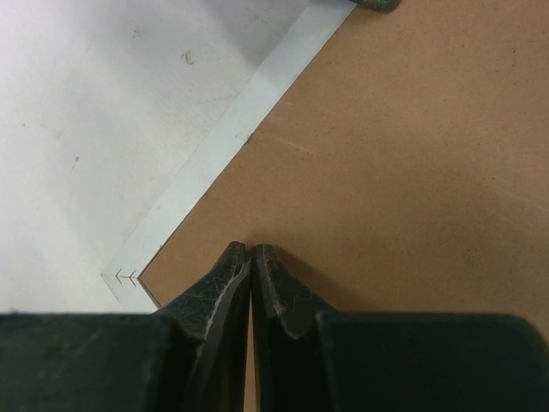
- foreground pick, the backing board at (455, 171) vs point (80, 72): backing board at (455, 171)
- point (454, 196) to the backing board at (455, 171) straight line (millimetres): 8
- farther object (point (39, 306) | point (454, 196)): point (39, 306)
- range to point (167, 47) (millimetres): 196
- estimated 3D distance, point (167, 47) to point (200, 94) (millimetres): 35
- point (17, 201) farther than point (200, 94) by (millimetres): 60
